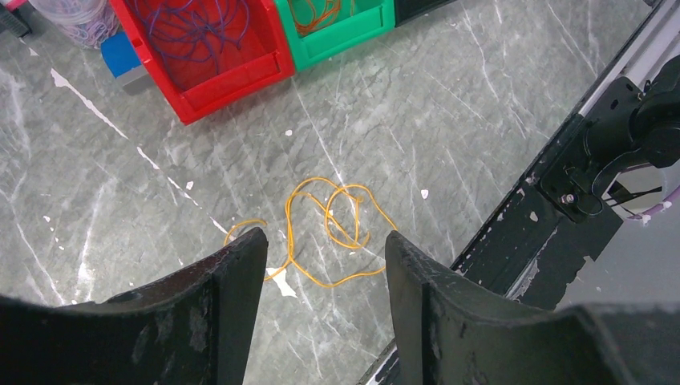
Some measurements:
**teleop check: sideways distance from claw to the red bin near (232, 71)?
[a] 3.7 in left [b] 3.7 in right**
a

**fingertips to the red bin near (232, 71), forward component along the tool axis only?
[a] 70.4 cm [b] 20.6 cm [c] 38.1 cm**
b

